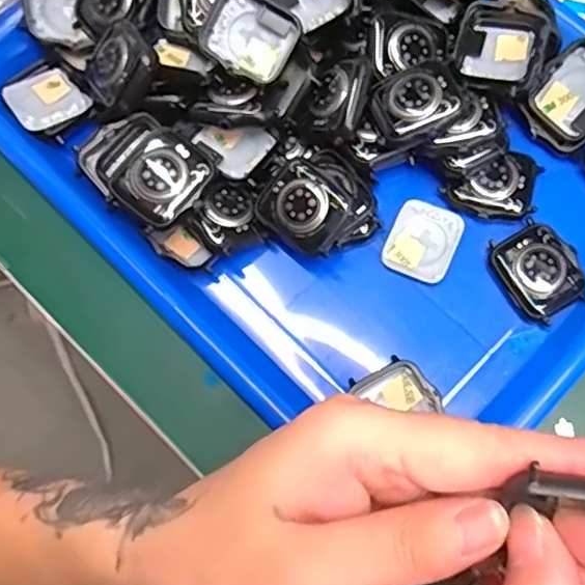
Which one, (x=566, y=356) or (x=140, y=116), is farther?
(x=140, y=116)

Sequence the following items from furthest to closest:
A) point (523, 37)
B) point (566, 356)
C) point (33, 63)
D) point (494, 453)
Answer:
point (33, 63), point (523, 37), point (566, 356), point (494, 453)

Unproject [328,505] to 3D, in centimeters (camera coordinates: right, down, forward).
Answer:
(1.0, 5.9, 17.5)

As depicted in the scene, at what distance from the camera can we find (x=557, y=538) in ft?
0.522

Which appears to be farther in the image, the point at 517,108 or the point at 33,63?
the point at 33,63

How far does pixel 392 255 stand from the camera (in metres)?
0.310

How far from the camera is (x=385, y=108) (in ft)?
0.988

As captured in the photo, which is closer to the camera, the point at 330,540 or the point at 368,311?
the point at 330,540

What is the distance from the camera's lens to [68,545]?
0.220m

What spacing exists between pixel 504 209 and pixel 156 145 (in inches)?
6.66

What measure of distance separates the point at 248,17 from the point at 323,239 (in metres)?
0.116

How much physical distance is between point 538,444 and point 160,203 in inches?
8.03

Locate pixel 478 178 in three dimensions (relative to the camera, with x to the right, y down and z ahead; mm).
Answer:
(93, -57, 306)

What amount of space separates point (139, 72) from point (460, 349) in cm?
20.2

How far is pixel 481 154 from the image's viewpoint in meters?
0.300

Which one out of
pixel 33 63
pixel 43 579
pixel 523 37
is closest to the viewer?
pixel 43 579

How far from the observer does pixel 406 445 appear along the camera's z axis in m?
0.171

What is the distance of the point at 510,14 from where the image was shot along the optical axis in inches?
11.92

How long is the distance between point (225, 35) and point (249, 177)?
71mm

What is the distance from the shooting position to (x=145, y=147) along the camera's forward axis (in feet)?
1.007

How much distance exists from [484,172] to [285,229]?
0.337 ft

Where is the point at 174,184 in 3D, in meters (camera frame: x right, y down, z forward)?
(-0.053, -0.050, 0.303)

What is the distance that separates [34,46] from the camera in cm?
35.3
